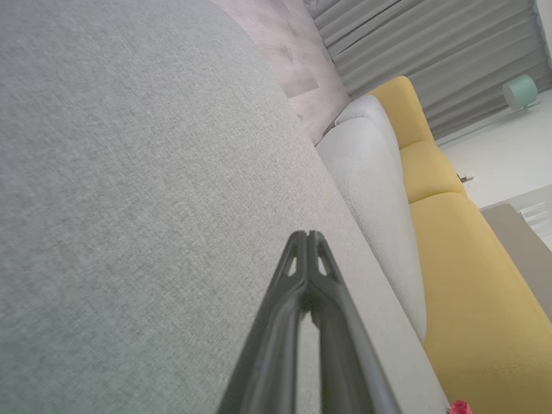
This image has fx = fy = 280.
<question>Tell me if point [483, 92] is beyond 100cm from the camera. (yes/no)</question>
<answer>yes</answer>
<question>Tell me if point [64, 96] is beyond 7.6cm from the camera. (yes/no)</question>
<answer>yes</answer>
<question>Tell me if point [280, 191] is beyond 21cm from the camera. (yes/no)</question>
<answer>yes</answer>
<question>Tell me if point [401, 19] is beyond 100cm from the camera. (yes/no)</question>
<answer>yes</answer>
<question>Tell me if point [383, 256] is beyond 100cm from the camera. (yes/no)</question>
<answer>no</answer>
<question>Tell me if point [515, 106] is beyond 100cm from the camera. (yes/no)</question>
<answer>yes</answer>
